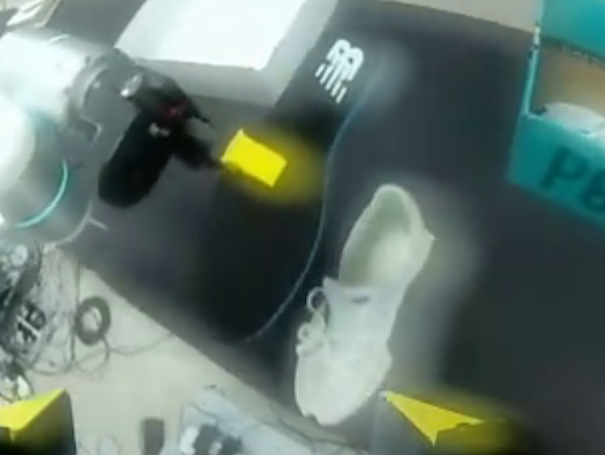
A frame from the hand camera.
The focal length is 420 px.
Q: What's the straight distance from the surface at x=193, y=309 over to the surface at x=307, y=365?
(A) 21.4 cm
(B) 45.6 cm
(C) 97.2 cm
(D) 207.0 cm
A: (A)
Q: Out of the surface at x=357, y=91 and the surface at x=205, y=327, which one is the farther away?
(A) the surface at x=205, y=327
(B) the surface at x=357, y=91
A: (A)
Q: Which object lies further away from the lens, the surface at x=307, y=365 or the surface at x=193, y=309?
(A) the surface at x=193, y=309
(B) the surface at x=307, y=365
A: (A)
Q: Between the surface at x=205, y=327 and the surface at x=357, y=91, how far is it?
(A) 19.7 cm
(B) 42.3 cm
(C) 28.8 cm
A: (B)
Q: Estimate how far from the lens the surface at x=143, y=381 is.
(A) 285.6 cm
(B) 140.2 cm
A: (B)
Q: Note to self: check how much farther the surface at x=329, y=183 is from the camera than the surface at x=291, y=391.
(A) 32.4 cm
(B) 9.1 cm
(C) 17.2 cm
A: (B)
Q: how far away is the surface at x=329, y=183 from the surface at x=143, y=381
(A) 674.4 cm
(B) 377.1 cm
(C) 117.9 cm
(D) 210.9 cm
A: (C)
